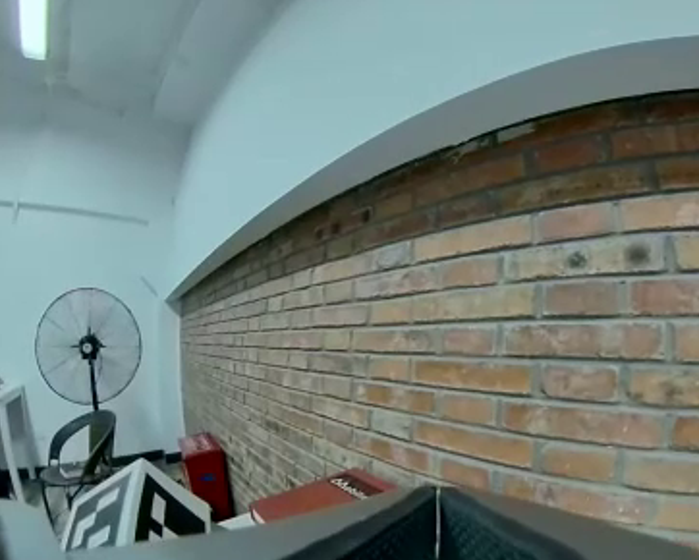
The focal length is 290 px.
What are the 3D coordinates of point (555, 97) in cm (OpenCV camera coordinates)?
(25.4, -26.6, 30.9)

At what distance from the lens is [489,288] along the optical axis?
0.41 meters

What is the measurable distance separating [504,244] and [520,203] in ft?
0.23

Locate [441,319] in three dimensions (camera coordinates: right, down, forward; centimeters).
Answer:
(15.4, 6.6, 47.8)

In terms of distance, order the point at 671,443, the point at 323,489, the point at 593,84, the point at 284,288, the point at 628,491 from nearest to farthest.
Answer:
the point at 671,443 → the point at 628,491 → the point at 593,84 → the point at 323,489 → the point at 284,288

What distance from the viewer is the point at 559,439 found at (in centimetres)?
28.5

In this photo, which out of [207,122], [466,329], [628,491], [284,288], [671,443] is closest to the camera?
[671,443]

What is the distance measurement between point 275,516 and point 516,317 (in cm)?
50.6

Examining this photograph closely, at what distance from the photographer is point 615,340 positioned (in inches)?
10.13

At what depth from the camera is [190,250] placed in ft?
5.12

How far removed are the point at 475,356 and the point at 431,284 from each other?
0.15 meters

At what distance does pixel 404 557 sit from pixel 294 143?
30.53 inches

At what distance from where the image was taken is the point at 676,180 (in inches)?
8.69

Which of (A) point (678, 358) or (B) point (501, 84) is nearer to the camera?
(A) point (678, 358)

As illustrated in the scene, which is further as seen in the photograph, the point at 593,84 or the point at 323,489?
the point at 323,489

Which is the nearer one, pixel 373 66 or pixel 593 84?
pixel 593 84

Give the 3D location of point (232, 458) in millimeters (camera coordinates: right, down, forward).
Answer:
(-595, 794, 1247)

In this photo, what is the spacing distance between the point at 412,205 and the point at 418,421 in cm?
41.9

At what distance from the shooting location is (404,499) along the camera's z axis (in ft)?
0.27

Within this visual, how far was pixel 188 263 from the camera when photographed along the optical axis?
1566 millimetres

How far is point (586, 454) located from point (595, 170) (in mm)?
406

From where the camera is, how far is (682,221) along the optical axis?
211 mm

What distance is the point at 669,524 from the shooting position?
0.13m
